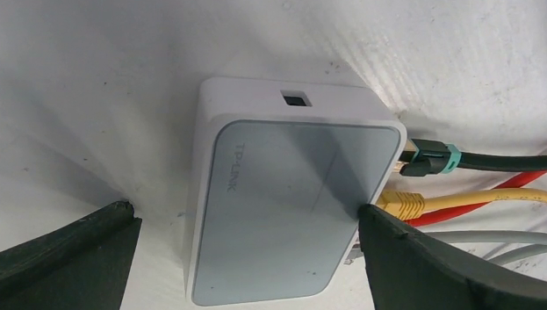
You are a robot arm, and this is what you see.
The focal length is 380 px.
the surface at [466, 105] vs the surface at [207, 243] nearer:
the surface at [207, 243]
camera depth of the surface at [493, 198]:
19.3 cm
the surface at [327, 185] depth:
13.3 cm
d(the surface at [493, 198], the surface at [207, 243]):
14.6 cm
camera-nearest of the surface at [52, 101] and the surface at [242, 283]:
the surface at [52, 101]
